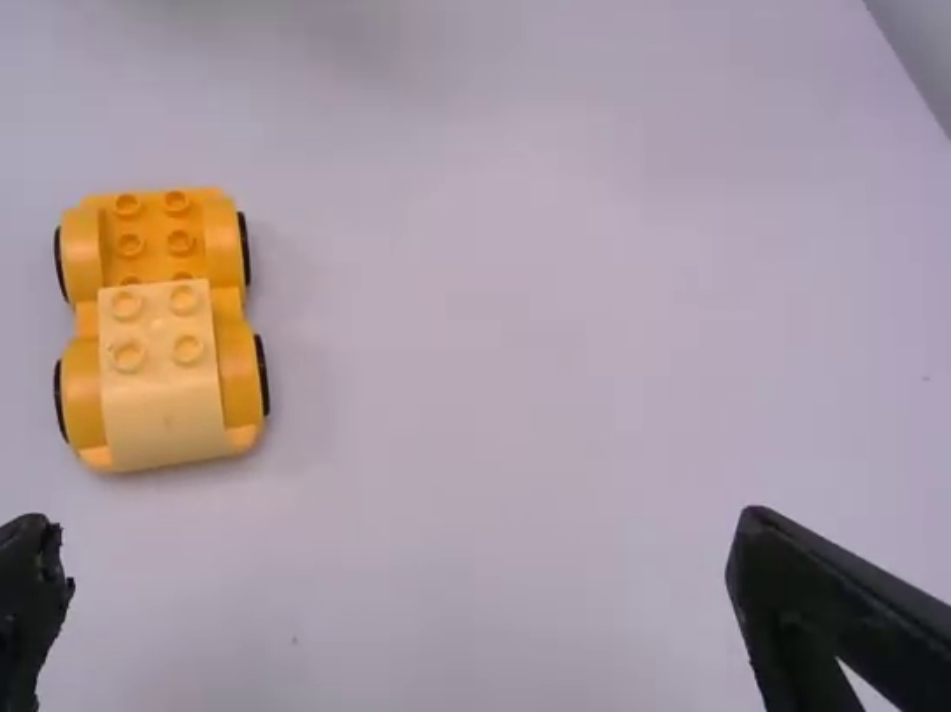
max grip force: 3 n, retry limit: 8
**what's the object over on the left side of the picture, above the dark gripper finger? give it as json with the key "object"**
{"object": "toy car made of building blocks"}

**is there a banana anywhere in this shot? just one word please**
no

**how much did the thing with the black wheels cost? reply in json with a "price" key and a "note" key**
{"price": null, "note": "can't tell the price from a photo"}

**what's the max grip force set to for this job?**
it's set to 3 n

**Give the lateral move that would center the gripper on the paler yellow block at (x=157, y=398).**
left: 6.6cm

